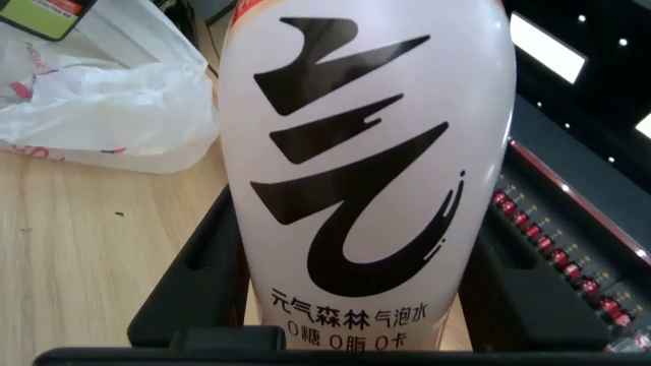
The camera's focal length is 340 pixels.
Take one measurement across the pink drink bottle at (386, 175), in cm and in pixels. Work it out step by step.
Real size: about 6.1 cm
Endpoints: (228, 175), (498, 175)
Size in pixels = 498 - 228 = 270 px
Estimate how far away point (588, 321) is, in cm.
6.7
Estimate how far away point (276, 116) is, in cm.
6.4
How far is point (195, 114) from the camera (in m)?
0.272
